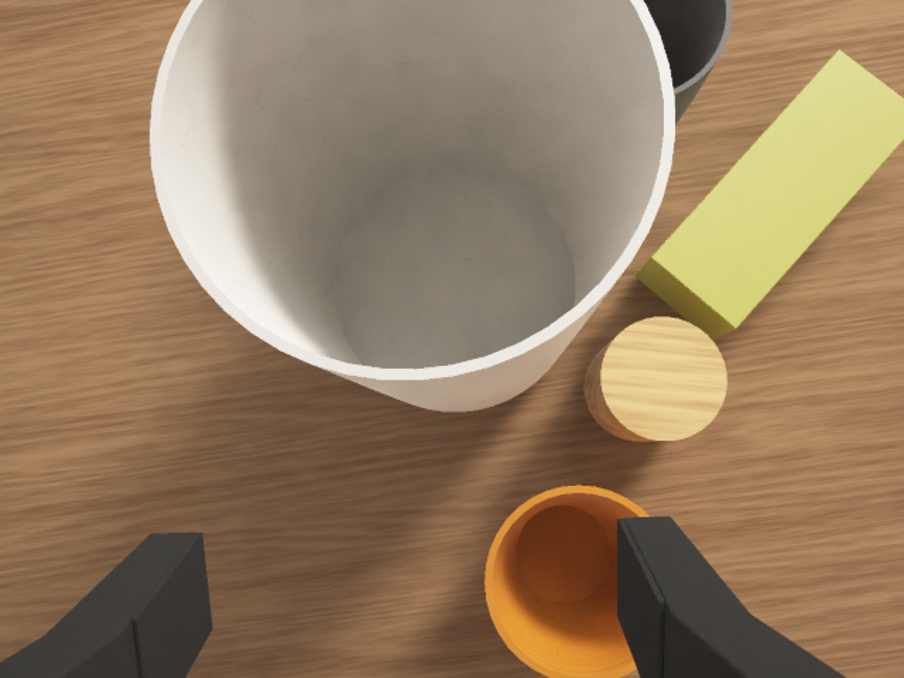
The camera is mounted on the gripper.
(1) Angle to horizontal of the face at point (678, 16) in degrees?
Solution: 88
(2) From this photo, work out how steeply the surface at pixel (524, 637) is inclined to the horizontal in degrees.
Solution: 82
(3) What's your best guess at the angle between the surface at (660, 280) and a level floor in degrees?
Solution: 90
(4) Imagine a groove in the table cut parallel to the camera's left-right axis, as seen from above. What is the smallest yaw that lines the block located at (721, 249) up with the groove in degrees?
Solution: 47
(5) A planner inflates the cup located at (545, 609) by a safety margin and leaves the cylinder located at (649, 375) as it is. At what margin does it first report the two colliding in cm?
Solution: 3.0
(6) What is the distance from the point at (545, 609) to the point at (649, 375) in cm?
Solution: 12.8
